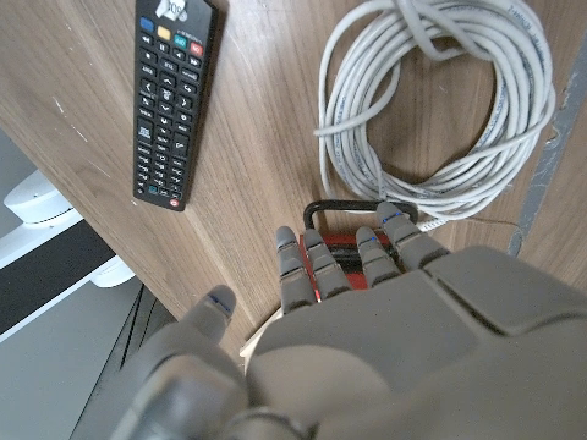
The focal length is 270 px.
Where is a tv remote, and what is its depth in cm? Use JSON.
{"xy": [175, 22], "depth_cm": 17.3}
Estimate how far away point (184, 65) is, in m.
0.187
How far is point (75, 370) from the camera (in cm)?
104.6
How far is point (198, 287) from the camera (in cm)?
36.4
